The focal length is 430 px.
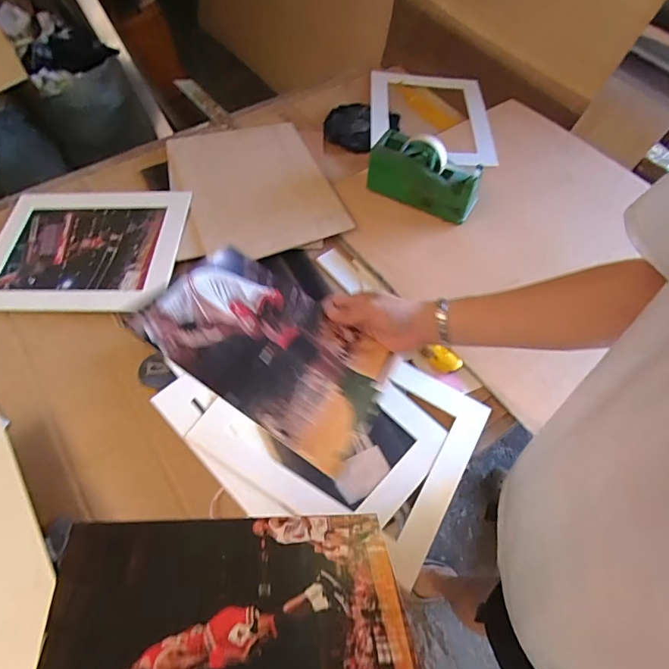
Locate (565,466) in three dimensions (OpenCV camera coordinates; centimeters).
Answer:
(22.2, 12.6, 41.8)

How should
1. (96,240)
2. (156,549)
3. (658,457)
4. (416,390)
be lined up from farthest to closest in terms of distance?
(96,240) > (416,390) > (156,549) > (658,457)

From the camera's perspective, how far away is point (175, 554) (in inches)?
13.93

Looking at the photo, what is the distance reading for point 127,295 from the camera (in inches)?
27.86

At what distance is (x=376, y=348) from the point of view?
1.759 feet

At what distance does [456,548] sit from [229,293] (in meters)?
1.104

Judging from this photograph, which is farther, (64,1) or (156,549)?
(64,1)

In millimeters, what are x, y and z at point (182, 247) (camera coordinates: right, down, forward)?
(-263, -152, 743)

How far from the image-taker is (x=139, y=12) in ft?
6.724

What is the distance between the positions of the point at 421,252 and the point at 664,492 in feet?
1.855

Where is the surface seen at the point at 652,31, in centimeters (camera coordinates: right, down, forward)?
(77.3, -73.7, 104.1)

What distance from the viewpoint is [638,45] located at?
3.520ft

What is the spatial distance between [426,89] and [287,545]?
1065mm

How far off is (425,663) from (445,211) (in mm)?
1120

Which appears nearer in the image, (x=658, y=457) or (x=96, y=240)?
(x=658, y=457)

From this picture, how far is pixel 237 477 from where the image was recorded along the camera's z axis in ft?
1.857

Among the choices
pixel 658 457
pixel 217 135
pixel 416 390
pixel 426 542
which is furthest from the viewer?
pixel 217 135

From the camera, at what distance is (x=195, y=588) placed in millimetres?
342

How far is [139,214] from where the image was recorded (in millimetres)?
798

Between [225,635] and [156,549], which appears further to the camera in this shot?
[156,549]

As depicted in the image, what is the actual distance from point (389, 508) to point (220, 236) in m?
0.507

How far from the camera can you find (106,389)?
64.6 cm

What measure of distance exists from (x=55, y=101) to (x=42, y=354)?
0.964m
